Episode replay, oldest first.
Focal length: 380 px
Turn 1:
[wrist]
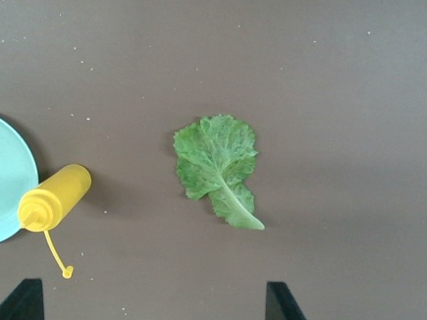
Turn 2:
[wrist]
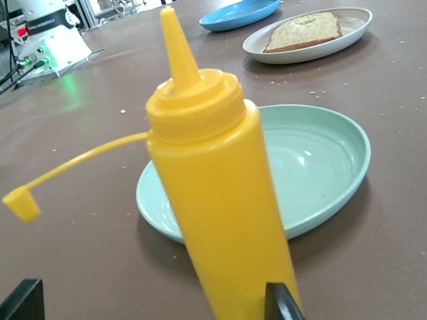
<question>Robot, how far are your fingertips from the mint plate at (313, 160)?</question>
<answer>Approximately 8.5 in.</answer>
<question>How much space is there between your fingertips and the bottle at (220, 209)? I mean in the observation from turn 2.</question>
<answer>Approximately 1.9 in.</answer>
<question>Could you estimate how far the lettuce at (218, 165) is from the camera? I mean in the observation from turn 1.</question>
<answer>Approximately 20.3 in.</answer>
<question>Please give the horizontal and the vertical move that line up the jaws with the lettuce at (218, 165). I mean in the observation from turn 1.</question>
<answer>2.4 in to the right, 0.0 in up.</answer>
